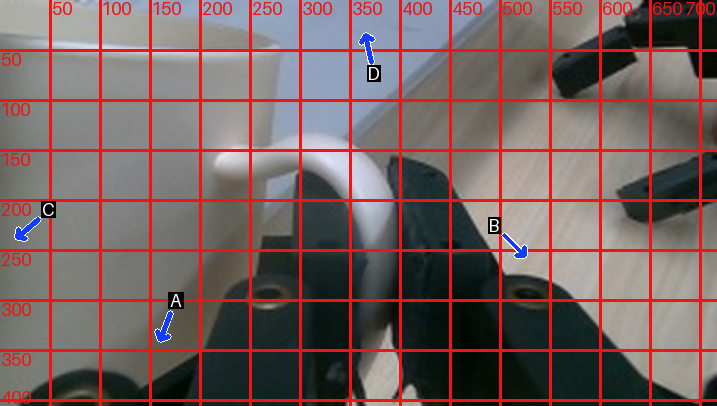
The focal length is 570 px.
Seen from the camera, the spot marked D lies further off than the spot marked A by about 191 mm.
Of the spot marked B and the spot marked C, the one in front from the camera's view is the spot marked C.
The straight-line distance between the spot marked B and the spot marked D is 135 mm.
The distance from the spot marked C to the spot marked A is 31 mm.
